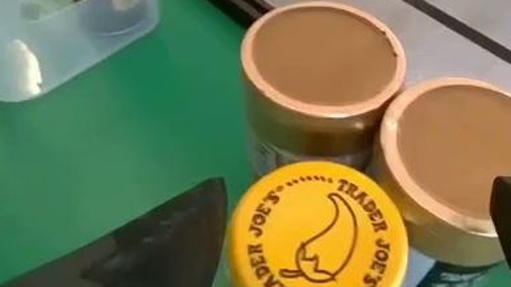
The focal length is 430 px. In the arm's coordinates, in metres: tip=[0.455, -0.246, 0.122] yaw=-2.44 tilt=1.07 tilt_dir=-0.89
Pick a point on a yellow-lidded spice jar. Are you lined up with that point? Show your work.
Yellow-lidded spice jar: at (315, 244)
Where the gripper would land, going straight down: (356, 214)
Gap right in the picture ≈ -0.011 m
Gap up in the picture ≈ -0.008 m
Picture right, in the arm's axes = (cos(yaw), sin(yaw)) = (cos(-2.44), sin(-2.44)) = (-0.764, -0.645)
Picture up, in the arm's axes = (-sin(yaw), cos(yaw)) = (0.645, -0.764)
Move = gap right · picture right + gap up · picture up = -0.011 · (-0.764, -0.645) + (-0.008) · (0.645, -0.764) = (0.003, 0.013) m
New position = tip + move = (0.455, -0.246) + (0.003, 0.013) = (0.458, -0.233) m
Length of the move = √(0.003² + 0.013²) = 0.013 m
Lined up (within 0.02 m)? 0.013 < 0.02, so yes
